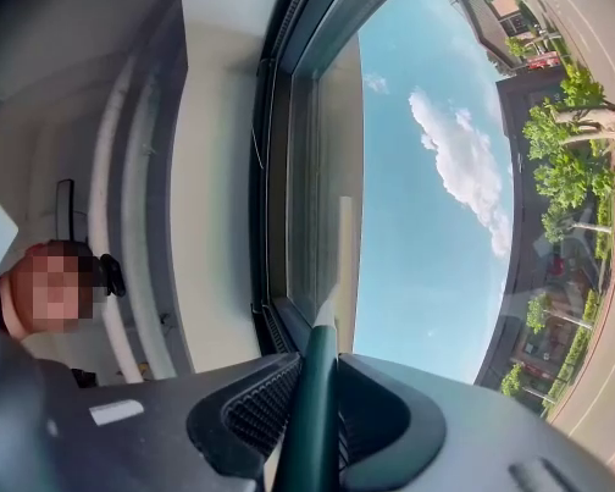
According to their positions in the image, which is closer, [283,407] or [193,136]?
[283,407]

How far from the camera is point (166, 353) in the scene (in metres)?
0.703

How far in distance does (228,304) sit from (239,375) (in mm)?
591

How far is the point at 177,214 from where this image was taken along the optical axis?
0.512 meters

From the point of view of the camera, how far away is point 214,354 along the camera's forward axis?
57.3 centimetres

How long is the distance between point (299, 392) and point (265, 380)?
2.7 centimetres

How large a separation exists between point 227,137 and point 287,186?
26.4 centimetres

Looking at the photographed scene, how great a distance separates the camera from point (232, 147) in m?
0.552

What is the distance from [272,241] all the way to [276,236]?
2.0cm

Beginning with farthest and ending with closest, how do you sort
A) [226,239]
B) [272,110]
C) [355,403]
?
1. [226,239]
2. [272,110]
3. [355,403]

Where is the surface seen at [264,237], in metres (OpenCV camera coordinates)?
(-0.114, -0.023, 0.487)

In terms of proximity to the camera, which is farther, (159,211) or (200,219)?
(159,211)

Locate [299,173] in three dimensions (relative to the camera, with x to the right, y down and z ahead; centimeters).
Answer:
(-2.6, -22.2, 55.9)

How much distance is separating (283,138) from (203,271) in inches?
18.57

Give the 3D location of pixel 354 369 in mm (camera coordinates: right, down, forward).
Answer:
(21, 57, 73)

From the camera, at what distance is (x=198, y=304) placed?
1.806 feet

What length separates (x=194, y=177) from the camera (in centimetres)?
52.1

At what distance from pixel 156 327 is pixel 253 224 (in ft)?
2.373

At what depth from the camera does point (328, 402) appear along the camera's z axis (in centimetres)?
7.1

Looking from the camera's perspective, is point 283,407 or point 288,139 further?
point 288,139

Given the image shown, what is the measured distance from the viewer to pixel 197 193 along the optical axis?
52.9 centimetres

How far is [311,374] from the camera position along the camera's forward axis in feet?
0.285

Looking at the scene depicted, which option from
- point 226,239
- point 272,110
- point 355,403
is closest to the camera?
point 355,403
